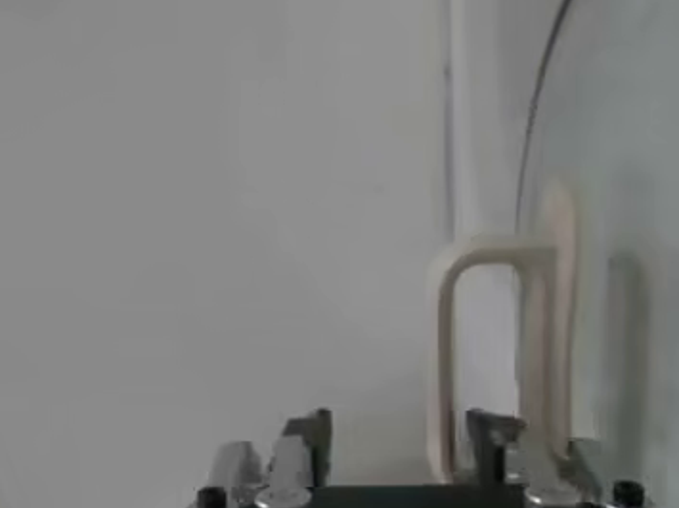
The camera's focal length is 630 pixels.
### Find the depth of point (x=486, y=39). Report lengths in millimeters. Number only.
432

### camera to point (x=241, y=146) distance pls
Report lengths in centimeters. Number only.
61.6

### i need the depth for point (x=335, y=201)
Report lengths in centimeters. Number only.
62.1

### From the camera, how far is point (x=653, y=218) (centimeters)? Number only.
19.8

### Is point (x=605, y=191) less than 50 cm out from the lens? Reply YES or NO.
YES.

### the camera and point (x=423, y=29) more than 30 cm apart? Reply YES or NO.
YES.

